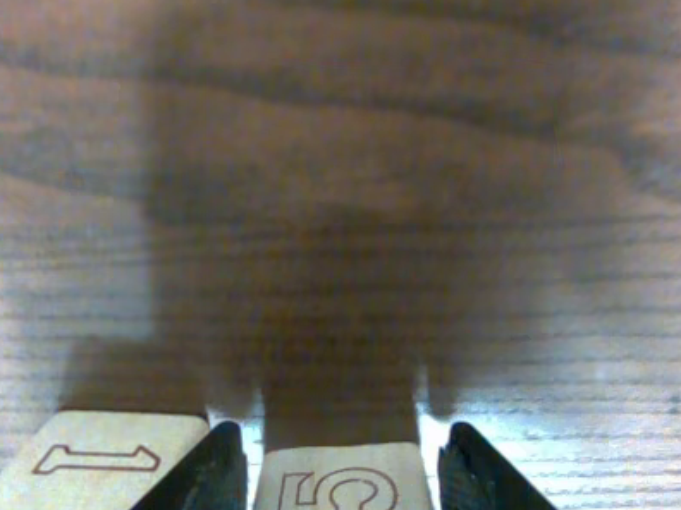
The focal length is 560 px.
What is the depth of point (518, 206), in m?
0.093
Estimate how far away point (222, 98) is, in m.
0.089
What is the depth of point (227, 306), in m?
0.098
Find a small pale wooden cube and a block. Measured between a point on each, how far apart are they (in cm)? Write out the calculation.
Small pale wooden cube: pixel (343, 509), depth: about 8.6 cm
Block: pixel (98, 455), depth: about 9.1 cm
Gap in the image plane: about 4.1 cm
Depth gap = 9.1 - 8.6 = 0.5 cm
Straight-line distance = sqrt(gap in the image plane^2 + depth gap^2) = sqrt(4.1^2 + 0.5^2) = 4.1 cm
